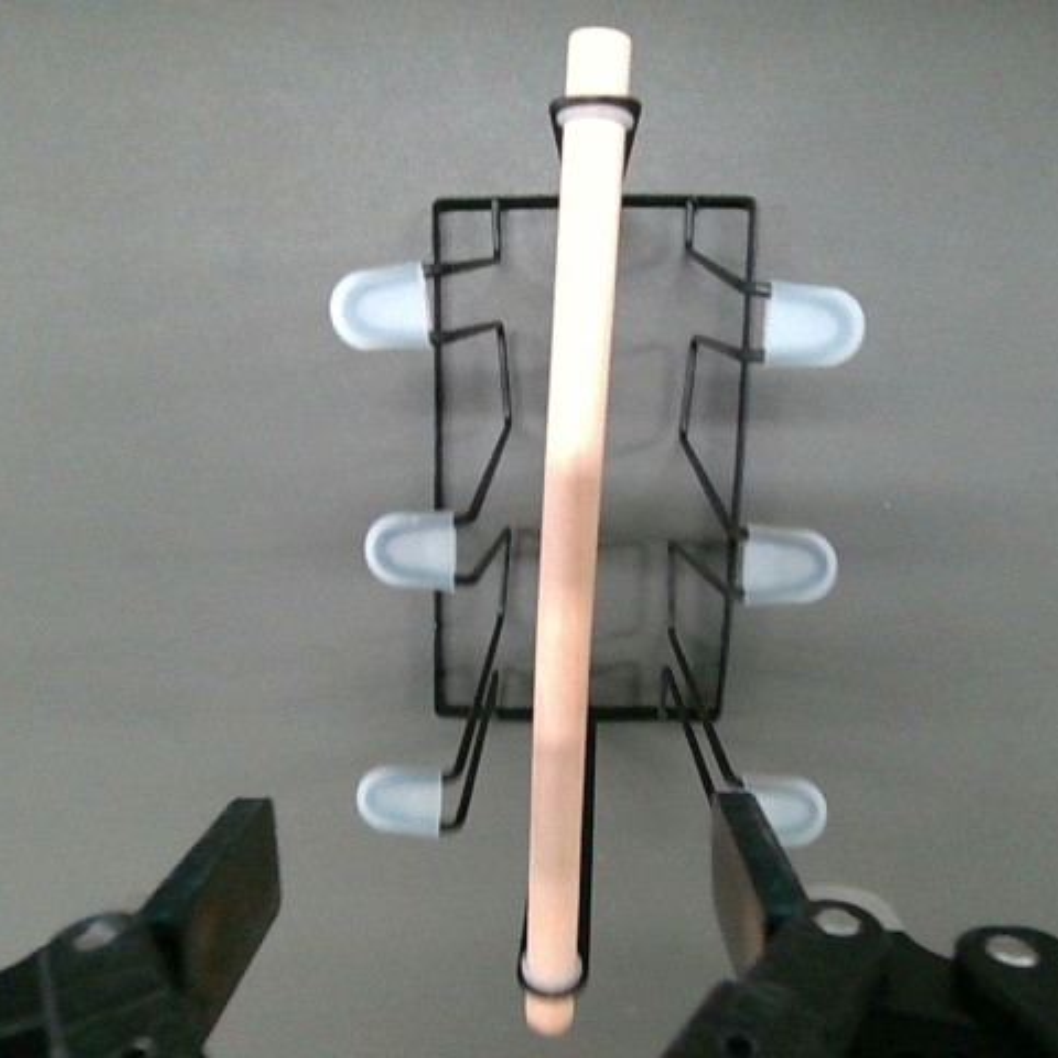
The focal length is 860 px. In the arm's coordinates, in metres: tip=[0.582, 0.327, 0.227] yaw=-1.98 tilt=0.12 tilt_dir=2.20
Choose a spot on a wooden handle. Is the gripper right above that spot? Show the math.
Wooden handle: at (600, 54)
Going straight down, the gripper lands at: (524, 739)
Gap right in the picture: about 0.021 m
Gap up in the picture: about 0.157 m
Picture right, in the arm's axes = (cos(yaw), sin(yaw)) = (cos(-1.98), sin(-1.98)) = (-0.398, -0.917)
Picture up, in the arm's axes = (-sin(yaw), cos(yaw)) = (0.917, -0.398)
Move = gap right * picture right + gap up * picture up = 0.021 * (-0.398, -0.917) + 0.157 * (0.917, -0.398) = (0.136, -0.082) m
Goal = tip + move = (0.582, 0.327) + (0.136, -0.082) = (0.718, 0.245) m
Length of the move = sqrt(0.136^2 + (-0.082)^2) = 0.159 m
Lined up (within 0.02 m)? 0.159 >= 0.02, so no
